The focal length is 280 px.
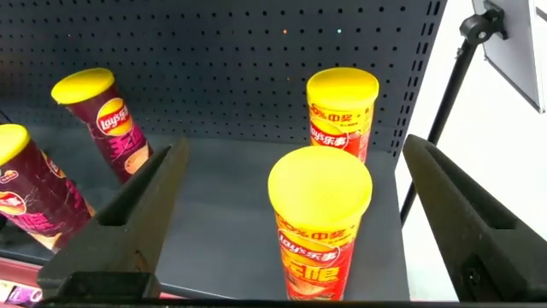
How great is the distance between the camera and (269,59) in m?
0.426

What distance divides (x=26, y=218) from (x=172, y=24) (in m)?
0.313

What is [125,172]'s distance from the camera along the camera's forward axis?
38.8 centimetres

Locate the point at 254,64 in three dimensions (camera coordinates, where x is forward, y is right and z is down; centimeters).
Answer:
(43.9, -2.7, -14.3)

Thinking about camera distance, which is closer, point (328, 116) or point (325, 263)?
point (325, 263)

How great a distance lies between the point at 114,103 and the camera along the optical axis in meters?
0.328

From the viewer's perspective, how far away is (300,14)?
37.1 cm

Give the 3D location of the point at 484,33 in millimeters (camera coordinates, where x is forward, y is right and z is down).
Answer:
(495, 379, -218)

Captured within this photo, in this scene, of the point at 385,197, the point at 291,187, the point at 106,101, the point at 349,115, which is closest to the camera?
the point at 291,187

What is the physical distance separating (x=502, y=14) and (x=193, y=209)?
0.596 m

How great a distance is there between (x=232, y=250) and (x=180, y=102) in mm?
294

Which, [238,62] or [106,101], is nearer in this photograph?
[106,101]

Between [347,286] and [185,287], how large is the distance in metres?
0.197

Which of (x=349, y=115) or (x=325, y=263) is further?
(x=349, y=115)

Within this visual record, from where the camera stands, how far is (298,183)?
0.575ft

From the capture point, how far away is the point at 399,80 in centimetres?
40.1

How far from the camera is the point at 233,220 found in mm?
416

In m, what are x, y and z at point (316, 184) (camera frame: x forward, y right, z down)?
(0.174, 0.028, 0.018)

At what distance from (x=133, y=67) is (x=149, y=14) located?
0.112 m

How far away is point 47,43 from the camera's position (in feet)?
1.646

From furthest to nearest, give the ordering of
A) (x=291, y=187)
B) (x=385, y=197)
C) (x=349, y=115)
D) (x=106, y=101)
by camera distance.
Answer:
(x=385, y=197), (x=106, y=101), (x=349, y=115), (x=291, y=187)

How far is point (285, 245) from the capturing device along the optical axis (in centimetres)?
19.3

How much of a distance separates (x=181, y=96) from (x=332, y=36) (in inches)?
11.26
